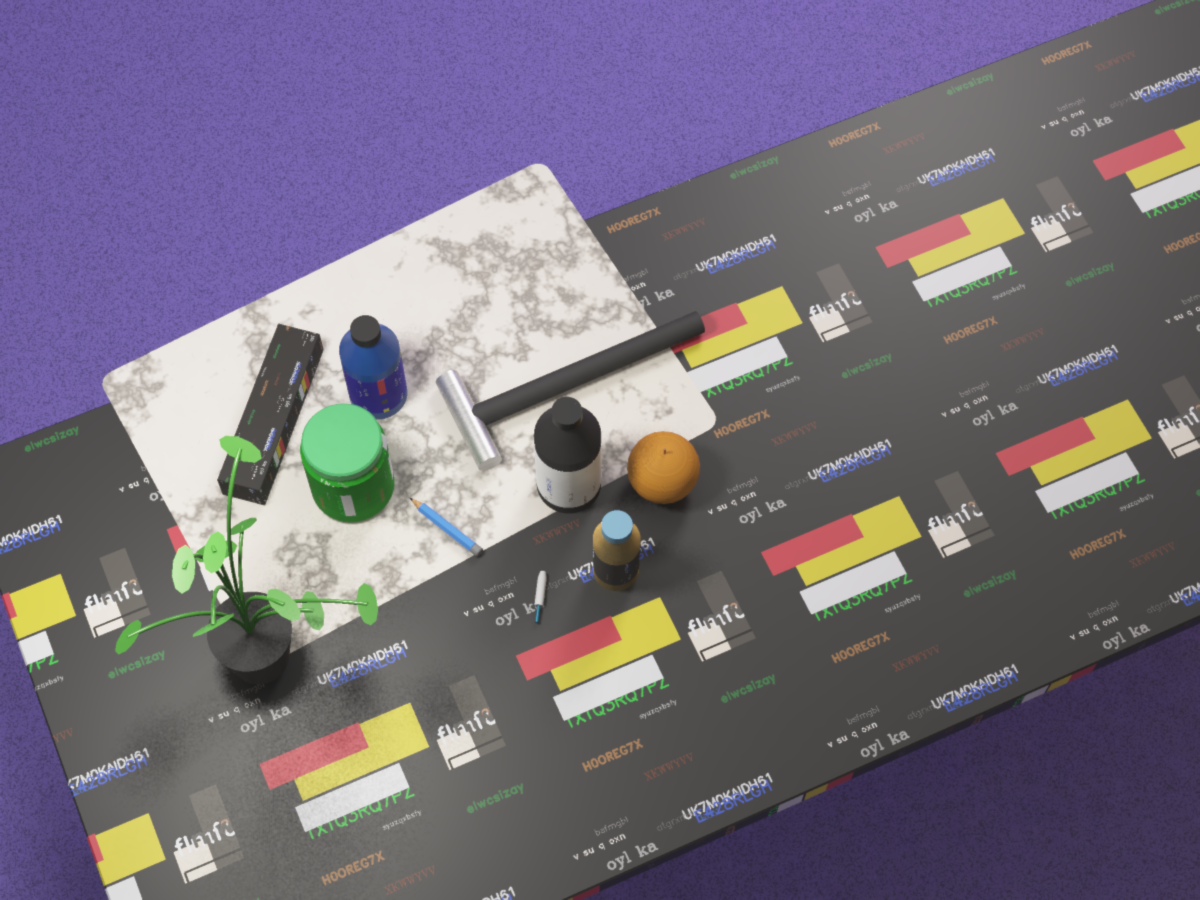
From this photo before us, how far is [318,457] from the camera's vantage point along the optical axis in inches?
81.99

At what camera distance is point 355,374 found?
2.139 metres

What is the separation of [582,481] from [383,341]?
0.244m

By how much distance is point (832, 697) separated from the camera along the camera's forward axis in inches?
82.64

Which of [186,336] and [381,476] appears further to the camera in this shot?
[186,336]

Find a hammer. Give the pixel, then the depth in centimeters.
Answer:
[551,384], 221.8 centimeters

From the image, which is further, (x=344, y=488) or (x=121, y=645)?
(x=344, y=488)

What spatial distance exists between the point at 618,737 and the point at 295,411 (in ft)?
1.580

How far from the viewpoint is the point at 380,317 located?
2279mm

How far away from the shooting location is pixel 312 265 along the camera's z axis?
302.0 cm

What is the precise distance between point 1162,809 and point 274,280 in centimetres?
140.0

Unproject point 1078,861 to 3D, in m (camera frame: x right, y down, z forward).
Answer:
(0.598, 0.514, 2.658)

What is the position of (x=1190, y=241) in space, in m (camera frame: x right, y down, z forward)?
(0.645, -0.228, 2.321)

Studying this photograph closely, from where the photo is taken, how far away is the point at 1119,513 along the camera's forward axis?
2184 mm

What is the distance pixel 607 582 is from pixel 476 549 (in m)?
0.138

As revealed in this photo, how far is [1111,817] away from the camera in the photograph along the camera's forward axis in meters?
2.682

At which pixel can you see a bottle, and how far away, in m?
(616, 551), 2.065 m

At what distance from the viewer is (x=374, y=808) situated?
205.1 centimetres

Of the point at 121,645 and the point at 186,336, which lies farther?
the point at 186,336
